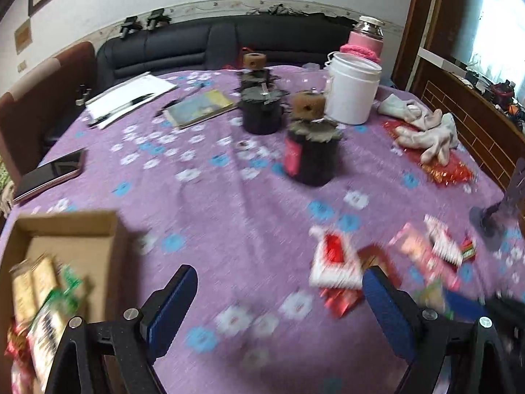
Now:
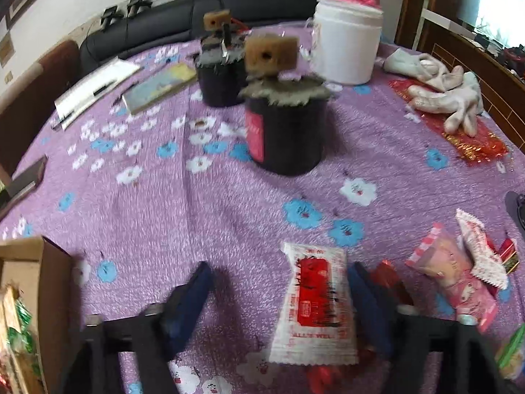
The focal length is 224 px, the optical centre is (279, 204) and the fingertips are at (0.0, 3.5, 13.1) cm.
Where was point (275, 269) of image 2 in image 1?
[306, 241]
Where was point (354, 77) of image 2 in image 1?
[355, 119]
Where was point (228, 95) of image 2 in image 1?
[263, 125]
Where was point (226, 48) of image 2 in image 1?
[267, 89]
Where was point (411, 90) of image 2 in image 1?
[398, 130]
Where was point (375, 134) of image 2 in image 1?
[368, 162]
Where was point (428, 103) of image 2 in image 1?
[410, 140]
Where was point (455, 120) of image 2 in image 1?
[429, 153]
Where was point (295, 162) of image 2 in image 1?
[316, 178]
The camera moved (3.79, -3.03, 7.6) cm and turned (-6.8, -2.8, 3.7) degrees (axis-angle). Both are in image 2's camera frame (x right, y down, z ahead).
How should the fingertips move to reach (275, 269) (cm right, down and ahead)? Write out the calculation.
Match in image 1: (306, 241)
Lens distortion: small
Without the rotation = (306, 241) rotated by (6.8, 2.8, -3.7) degrees = (318, 212)
Shift in y = 212 - 269 = -57 px
Pixels from centre = 212 - 204 = 8 px
Depth = (focal length × move down - pixels from centre × move ahead) / shift = (224 × (-3.03) - 8 × 7.6) / (-57) = (-678.72 - 60.8) / (-57) = -739.52 / (-57) = 13.0 cm
Right of the camera = (x - centre x) × depth / focal length = (275 - 279) × 13.0 / 224 = -0.2 cm
Down from the camera = (y - centre y) × depth / focal length = (269 - 204) × 13.0 / 224 = 3.8 cm
Offset = (right, down, depth) - fingertips = (-0.2, 3.8, 13.0) - (0.0, 3.5, 13.1) = (-0.2, 0.3, -0.1) cm
Would the fingertips close on that exact spot? yes
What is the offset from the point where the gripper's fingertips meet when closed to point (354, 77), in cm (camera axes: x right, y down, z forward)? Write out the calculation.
Match in image 1: (355, 119)
Lens distortion: too large to triangulate
Depth by eye ≈ 23.6 cm
Right of the camera ≈ 9.3 cm
Down from the camera ≈ -15.8 cm
Offset = (right, down, depth) - fingertips = (9.3, -15.8, 23.6) - (0.0, 3.5, 13.1) = (9.3, -19.3, 10.5) cm
Would the fingertips close on that exact spot? no
